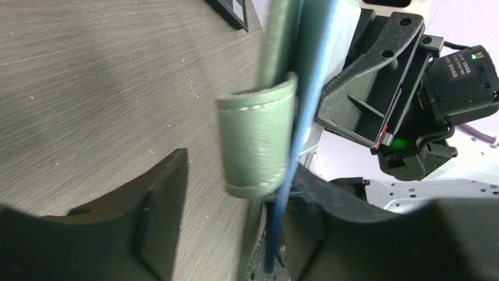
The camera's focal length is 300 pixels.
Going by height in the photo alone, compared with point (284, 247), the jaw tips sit higher.
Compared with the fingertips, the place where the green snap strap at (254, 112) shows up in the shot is higher.
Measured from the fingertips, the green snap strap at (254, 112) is 7.4 centimetres away.
